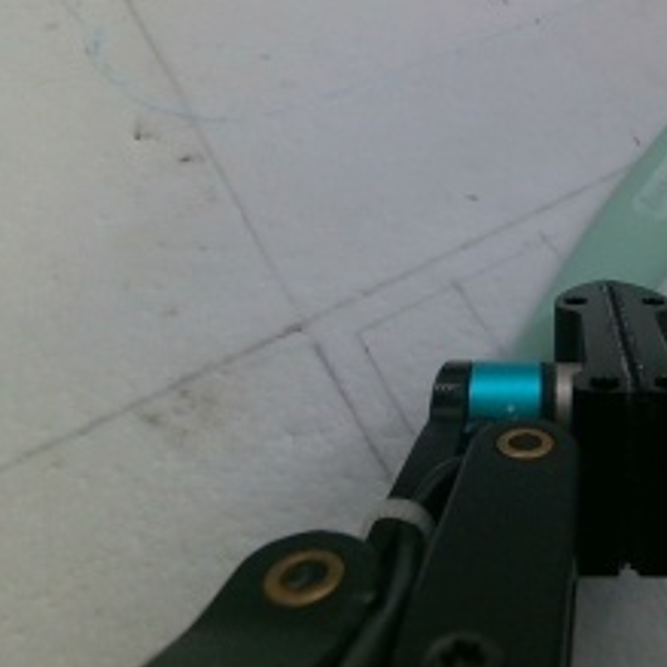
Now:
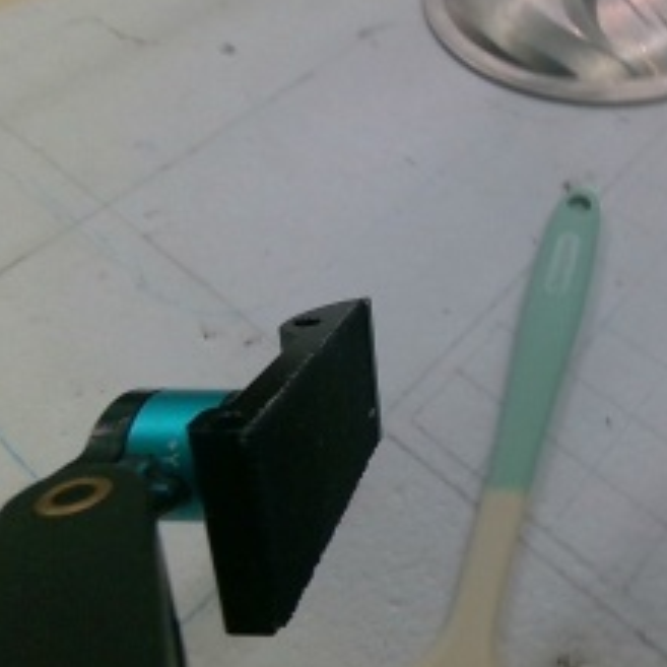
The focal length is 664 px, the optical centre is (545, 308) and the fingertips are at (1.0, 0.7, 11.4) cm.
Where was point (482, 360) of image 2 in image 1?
[498, 281]
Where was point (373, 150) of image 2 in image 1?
out of view
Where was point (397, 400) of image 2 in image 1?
[350, 298]
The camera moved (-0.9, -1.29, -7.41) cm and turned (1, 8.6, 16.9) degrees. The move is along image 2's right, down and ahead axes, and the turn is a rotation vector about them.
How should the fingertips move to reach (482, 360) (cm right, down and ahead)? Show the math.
In image 1: (498, 281)
Lens distortion: small
Corrected for the turn = (498, 281) rotated by (-1, -8.6, -16.9) degrees = (393, 322)
Disparity in x = 393 - 482 = -89 px
Pixels from centre = 393 - 545 = -152 px
Depth = (focal length * move right - pixels from centre * move ahead) / disparity = (664 * (-0.9) - (-152) * (-7.41)) / (-89) = (-597.6 - 1126.32) / (-89) = -1723.92 / (-89) = 19.4 cm
Right of the camera = (x - centre x) * depth / focal length = (482 - 545) * 19.4 / 664 = -1.8 cm
Down from the camera = (y - centre y) * depth / focal length = (360 - 308) * 19.4 / 664 = 1.5 cm
Offset = (right, down, depth) - fingertips = (-1.8, 1.5, 19.4) - (1.0, 0.7, 11.4) = (-2.8, 0.8, 8.0) cm
Between the fingers? no
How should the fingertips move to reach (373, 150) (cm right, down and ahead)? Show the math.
In image 1: out of view, so can't triangulate
Estimated depth ~ 24.0 cm
Right of the camera = (x - centre x) * depth / focal length = (373 - 545) * 24.0 / 664 = -6.2 cm
Down from the camera = (y - centre y) * depth / focal length = (150 - 308) * 24.0 / 664 = -5.7 cm
Offset = (right, down, depth) - fingertips = (-6.2, -5.7, 24.0) - (1.0, 0.7, 11.4) = (-7.2, -6.4, 12.6) cm
Between the fingers? no
